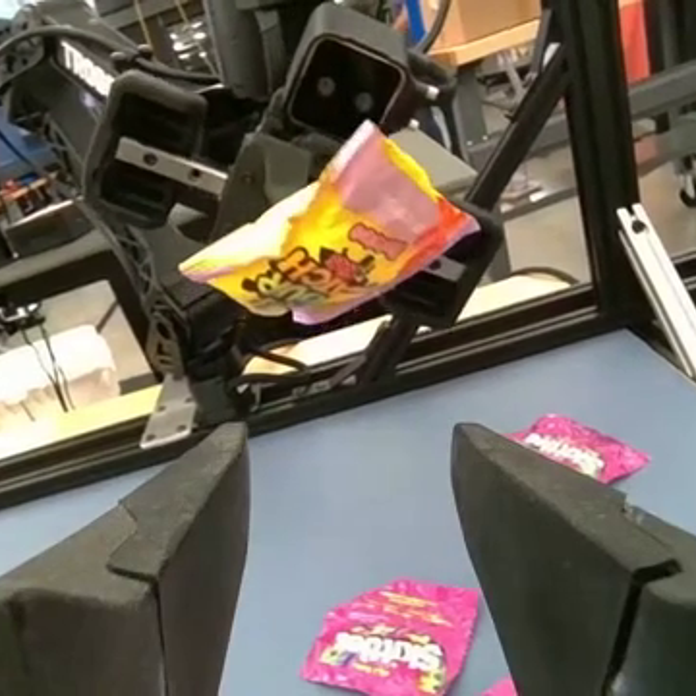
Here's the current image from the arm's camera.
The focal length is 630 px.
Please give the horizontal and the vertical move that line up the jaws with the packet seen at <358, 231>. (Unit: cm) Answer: Jog 0.7 cm right and 2.8 cm up.
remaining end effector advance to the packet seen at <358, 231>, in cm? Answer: That'd be 8.1 cm.
